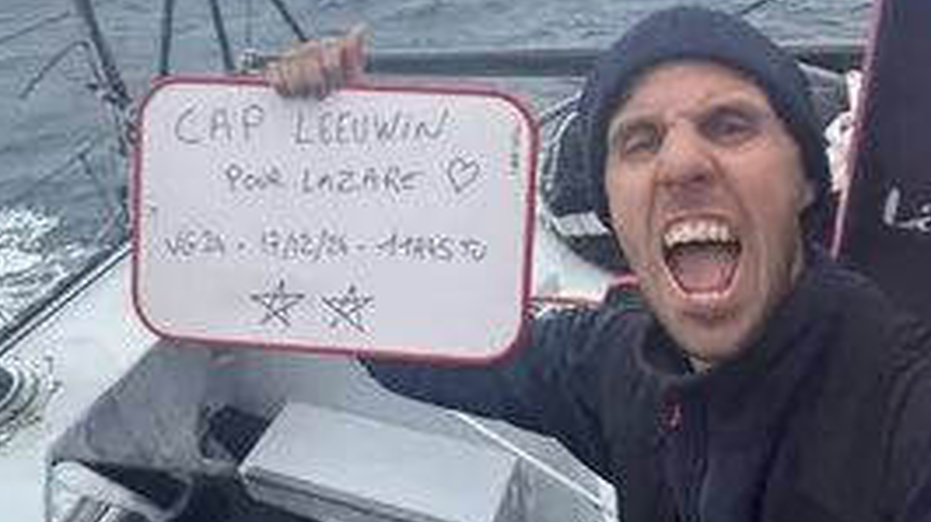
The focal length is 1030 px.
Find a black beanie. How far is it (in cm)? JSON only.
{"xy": [698, 47], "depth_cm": 89.3}
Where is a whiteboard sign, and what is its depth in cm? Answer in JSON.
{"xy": [334, 218], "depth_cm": 104.5}
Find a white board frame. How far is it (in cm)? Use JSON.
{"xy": [299, 271], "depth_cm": 106.7}
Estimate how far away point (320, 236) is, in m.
1.057
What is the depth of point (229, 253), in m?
1.078
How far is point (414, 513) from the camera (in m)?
1.741
